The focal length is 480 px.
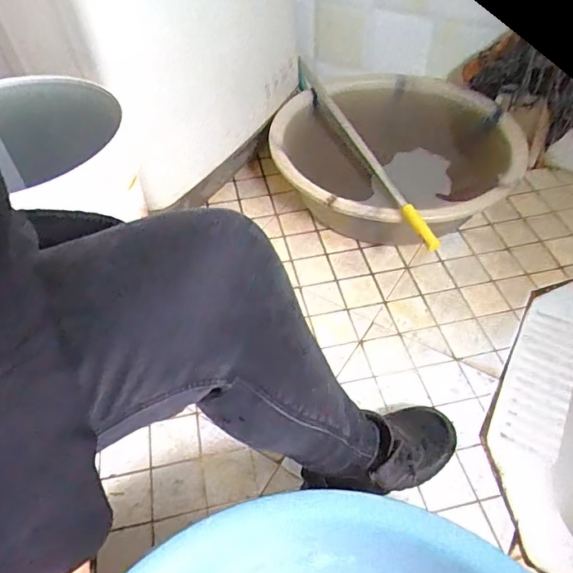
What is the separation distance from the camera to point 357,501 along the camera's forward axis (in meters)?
0.45

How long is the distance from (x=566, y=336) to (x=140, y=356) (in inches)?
29.93

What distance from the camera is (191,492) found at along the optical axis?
2.091 ft

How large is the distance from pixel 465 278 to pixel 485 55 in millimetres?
459

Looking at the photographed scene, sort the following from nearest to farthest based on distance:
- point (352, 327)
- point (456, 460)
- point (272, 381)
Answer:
point (272, 381) < point (456, 460) < point (352, 327)

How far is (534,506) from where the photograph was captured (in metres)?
0.63

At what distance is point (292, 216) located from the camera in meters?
1.00

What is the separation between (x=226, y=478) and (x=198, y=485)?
0.04 metres

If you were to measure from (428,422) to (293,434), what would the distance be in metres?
0.35

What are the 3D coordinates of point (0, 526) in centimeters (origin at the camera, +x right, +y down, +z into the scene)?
(-12.9, 10.8, 21.5)

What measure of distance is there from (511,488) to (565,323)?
0.32 metres

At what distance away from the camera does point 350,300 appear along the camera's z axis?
2.791ft

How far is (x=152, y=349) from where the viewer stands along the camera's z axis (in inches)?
11.12

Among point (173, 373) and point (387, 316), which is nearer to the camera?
point (173, 373)

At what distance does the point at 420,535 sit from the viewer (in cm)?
43.2

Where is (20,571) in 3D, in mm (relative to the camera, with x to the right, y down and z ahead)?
(-121, 129, 217)

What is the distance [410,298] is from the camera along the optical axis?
0.86 m

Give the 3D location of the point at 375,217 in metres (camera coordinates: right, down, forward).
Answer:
(0.149, -0.116, 0.802)

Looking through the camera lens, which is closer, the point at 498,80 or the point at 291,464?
the point at 291,464

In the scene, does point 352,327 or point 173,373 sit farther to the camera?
point 352,327

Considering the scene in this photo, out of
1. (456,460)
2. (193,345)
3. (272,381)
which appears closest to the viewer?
(193,345)

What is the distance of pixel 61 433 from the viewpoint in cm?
24.0

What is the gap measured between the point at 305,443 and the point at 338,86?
0.92 m
